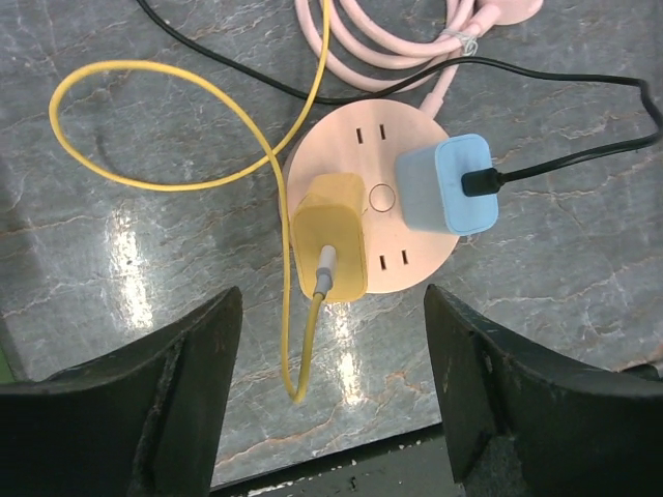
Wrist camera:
Prompt: Starting a slow upward pan at the bottom of the picture, which would a viewer see before the other: the yellow plug near column 329, row 247 or the round pink socket hub?
A) the yellow plug
B) the round pink socket hub
Response: A)

Prompt: If the photo were rotated 180 degrees, would the blue plug near column 445, row 198 be to the left or right of the yellow plug near column 329, row 247?
A) right
B) left
Response: B)

Prompt: If y counts upward from the bottom of the image, does max(y of the round pink socket hub, y of the yellow plug near column 329, row 247) equal the y of the round pink socket hub?
A) no
B) yes
Response: B)

Prompt: If the image were wrongly displayed as its mirror image, which way would one look from the yellow plug near column 329, row 247 to find the blue plug near column 445, row 198, right or left?
A) right
B) left
Response: B)

